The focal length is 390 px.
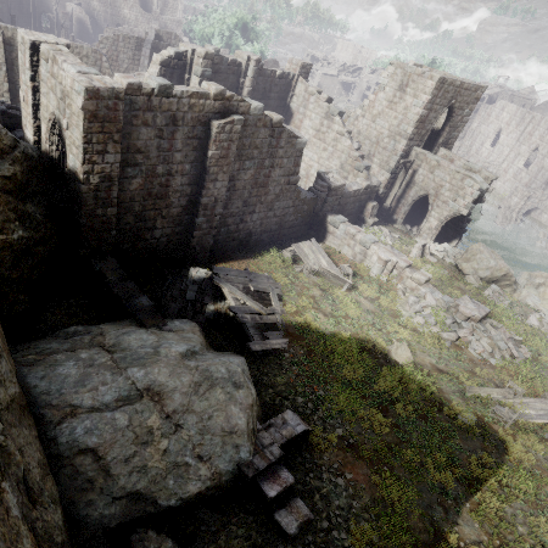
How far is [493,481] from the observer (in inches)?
469

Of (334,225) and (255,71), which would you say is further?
(255,71)

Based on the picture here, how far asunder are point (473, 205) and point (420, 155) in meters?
5.28

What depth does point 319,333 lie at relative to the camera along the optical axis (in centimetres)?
1633

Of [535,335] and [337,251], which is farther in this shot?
[337,251]

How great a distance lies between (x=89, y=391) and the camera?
901cm

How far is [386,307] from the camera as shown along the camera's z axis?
19.6 metres

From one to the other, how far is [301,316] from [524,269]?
31.4 meters

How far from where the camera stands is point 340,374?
1437cm

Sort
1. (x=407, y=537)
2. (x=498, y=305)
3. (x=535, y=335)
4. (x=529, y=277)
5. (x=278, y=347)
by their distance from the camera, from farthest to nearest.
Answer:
(x=529, y=277) → (x=498, y=305) → (x=535, y=335) → (x=278, y=347) → (x=407, y=537)

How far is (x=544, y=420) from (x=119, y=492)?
1443 cm

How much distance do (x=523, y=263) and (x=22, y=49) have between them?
43.1 meters

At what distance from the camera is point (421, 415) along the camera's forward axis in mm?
13835

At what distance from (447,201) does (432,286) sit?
10364 millimetres

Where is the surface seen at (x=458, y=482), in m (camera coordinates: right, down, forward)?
(5.33, 6.15, 11.84)

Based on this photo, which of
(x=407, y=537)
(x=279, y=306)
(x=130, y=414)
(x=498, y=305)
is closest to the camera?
(x=130, y=414)

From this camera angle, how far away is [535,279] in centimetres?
3444

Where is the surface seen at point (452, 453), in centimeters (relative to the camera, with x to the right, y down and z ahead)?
(554, 569, 1275)

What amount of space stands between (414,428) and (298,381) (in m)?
3.95

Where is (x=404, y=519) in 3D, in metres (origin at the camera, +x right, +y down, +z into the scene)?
(3.36, 6.42, 10.31)

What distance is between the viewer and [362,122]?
106 ft

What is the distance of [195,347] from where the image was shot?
1156cm

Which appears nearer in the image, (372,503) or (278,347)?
(372,503)
